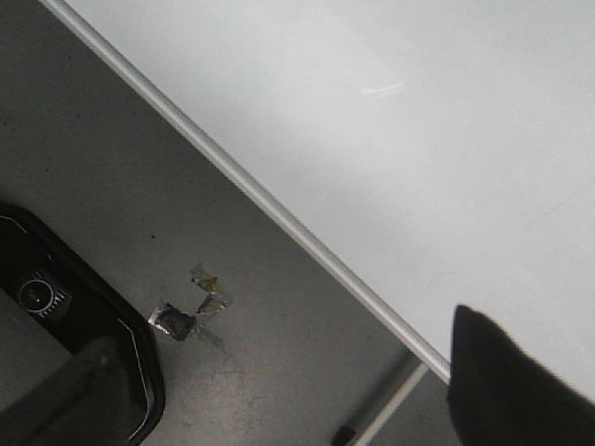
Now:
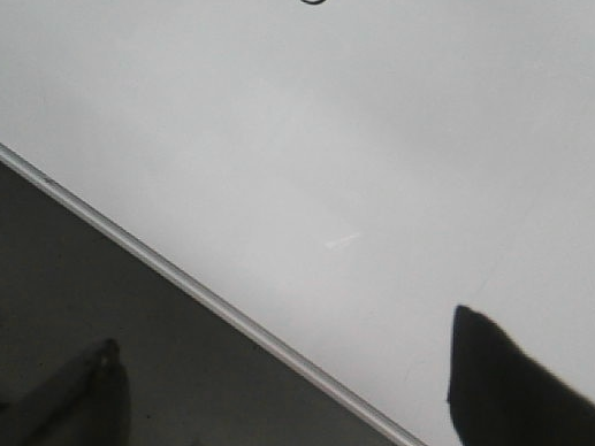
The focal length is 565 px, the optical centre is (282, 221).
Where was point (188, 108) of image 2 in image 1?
out of view
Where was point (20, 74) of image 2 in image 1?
out of view
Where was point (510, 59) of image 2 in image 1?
out of view
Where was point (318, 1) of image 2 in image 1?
out of view
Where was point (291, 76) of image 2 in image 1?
out of view
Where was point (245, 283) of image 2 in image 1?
[261, 145]
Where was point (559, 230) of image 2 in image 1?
out of view
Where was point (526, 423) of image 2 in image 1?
on the gripper
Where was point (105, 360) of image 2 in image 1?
on the gripper
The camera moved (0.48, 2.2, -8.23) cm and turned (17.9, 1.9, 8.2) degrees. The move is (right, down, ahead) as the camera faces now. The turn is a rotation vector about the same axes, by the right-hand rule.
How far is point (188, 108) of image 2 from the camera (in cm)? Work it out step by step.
In image 1: out of view, so can't triangulate
Depth ≈ 43.1 cm
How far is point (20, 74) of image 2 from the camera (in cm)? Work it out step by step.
In image 1: out of view, so can't triangulate
Depth ≈ 48.5 cm
